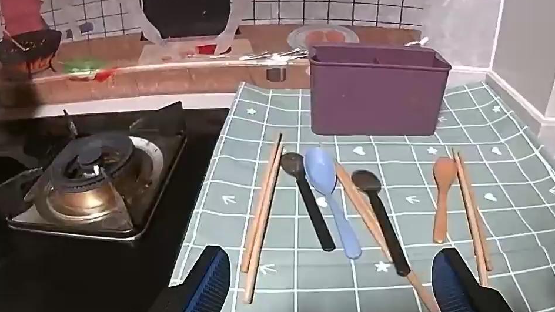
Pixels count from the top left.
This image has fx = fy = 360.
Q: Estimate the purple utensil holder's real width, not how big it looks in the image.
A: About 18.0 cm.
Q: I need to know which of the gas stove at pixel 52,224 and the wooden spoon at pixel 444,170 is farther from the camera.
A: The wooden spoon.
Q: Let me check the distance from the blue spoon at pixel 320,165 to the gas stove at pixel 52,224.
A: About 31.7 cm.
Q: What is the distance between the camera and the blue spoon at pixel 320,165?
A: About 41.0 cm.
